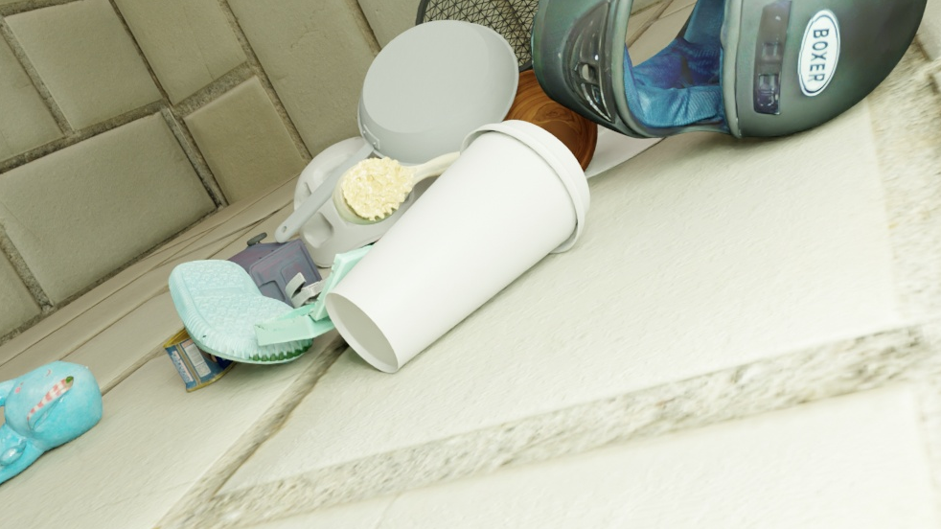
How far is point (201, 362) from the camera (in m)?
0.963
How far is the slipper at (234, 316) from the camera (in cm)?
92.0
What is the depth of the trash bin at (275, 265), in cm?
110.3
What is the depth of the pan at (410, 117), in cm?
102.4
